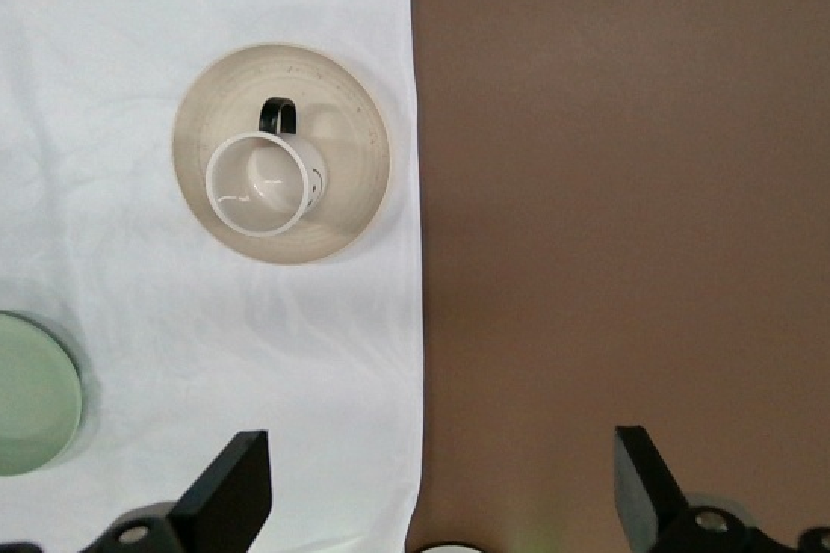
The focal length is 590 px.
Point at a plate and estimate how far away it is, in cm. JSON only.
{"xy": [337, 114], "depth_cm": 60.1}
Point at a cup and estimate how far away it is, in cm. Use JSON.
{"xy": [268, 171], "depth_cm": 61.2}
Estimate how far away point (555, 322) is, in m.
0.646
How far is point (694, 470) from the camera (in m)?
0.676
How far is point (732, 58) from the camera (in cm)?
59.1
